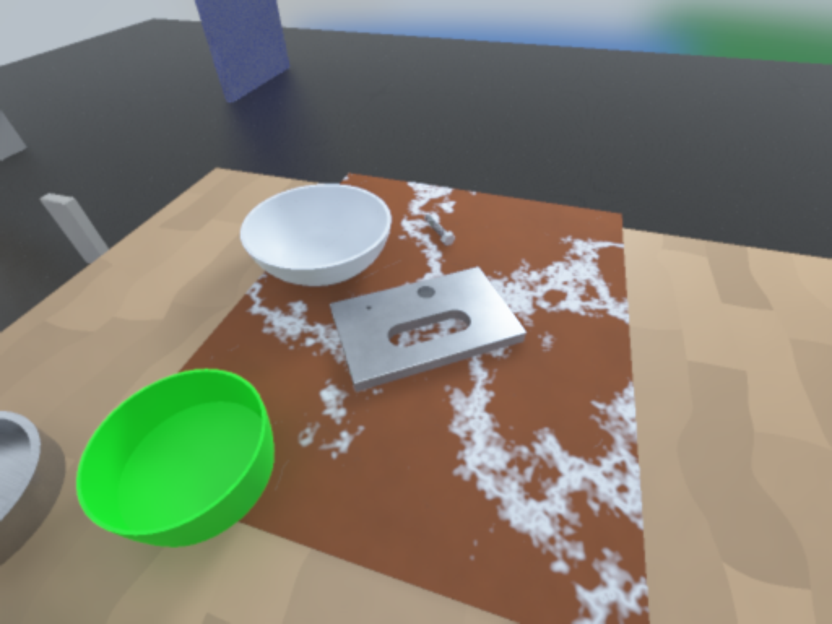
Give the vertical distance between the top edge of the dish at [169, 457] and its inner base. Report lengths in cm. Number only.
3.2

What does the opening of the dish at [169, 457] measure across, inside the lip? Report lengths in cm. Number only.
9.6

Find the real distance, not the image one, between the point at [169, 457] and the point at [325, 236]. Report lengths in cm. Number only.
25.0

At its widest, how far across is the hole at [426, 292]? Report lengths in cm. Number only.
1.6

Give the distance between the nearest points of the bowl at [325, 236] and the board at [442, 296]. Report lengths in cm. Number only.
1.8

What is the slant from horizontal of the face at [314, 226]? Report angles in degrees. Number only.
41

